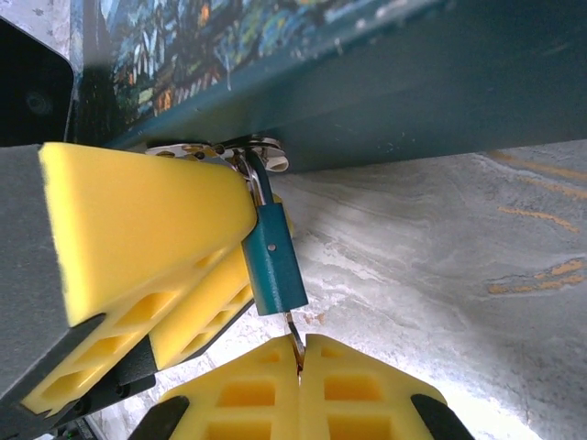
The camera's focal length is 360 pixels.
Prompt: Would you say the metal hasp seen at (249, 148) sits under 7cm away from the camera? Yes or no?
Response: No

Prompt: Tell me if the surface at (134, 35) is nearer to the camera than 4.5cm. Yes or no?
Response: No

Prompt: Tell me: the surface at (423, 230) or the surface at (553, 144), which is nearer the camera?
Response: surface at (553, 144)

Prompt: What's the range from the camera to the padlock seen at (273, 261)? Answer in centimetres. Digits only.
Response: 8.9

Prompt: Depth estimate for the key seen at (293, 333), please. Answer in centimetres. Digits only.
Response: 8.8

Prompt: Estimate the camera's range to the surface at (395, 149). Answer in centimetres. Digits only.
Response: 10.2

